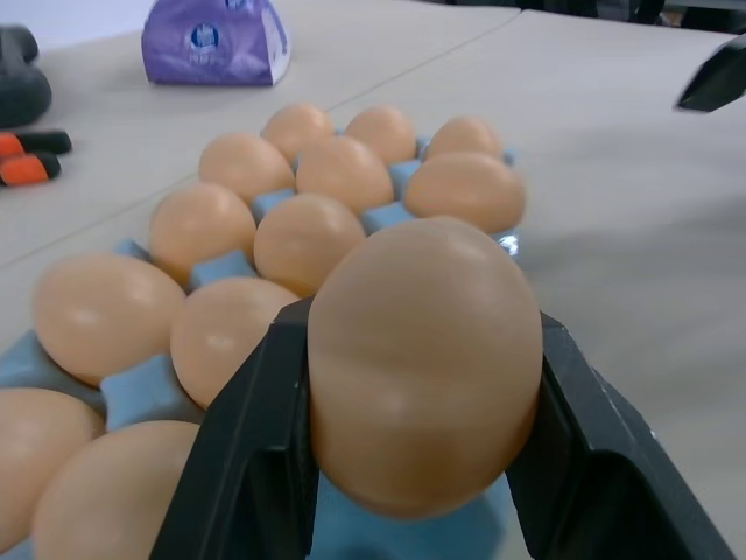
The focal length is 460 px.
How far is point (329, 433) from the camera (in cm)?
6.6
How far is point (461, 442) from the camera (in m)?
0.062
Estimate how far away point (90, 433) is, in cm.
11.5
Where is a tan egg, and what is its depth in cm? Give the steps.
Position in the image: (426, 321)
Opposite edges: (309, 368), (540, 368)
Size in pixels = 540 - 309 = 231 px
Real size ≈ 3.4 cm
Distance = focal length · real size / size in pixels = 460 · 3.4 / 231 = 6.8 cm
